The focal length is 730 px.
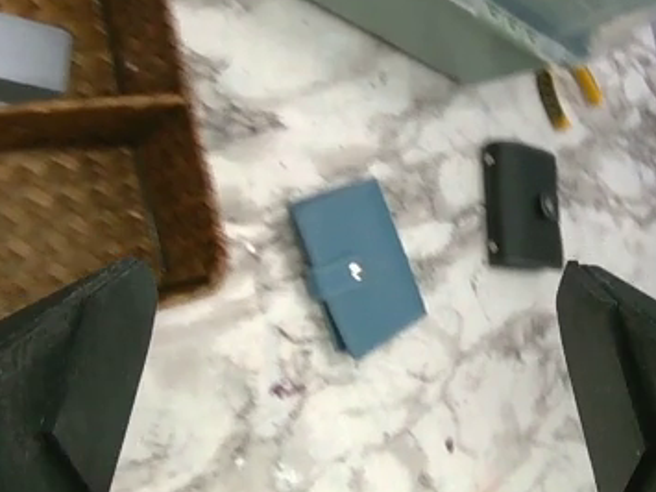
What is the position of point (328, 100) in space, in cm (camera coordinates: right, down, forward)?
(0.0, -10.3, 51.0)

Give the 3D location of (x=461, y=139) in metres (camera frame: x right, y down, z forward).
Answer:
(0.110, -0.088, 0.589)

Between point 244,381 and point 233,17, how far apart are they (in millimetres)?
232

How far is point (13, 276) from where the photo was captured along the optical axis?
1.219 ft

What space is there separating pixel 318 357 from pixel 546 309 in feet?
0.801

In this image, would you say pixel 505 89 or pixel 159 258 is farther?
pixel 505 89

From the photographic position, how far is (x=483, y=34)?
49.3cm

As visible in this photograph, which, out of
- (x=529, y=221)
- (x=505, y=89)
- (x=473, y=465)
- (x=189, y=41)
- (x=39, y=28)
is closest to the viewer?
(x=39, y=28)

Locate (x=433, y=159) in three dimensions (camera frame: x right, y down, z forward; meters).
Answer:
(0.084, -0.068, 0.566)

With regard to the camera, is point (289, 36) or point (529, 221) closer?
point (289, 36)

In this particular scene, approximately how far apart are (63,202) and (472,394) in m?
0.327

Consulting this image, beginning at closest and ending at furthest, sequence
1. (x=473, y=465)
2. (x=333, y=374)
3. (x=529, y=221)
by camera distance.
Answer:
(x=333, y=374)
(x=473, y=465)
(x=529, y=221)

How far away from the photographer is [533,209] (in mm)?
593

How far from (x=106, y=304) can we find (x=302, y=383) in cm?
34.4

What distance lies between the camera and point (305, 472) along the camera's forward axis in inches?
18.08

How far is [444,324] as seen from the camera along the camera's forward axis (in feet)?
1.796

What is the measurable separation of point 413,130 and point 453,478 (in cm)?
26.0

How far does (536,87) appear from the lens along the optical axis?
0.664 meters

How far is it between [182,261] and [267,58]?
165 mm

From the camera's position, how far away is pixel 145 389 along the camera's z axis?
0.406 metres

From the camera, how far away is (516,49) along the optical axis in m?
0.505

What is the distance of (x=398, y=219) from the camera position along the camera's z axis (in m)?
0.534

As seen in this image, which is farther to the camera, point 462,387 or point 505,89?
point 505,89
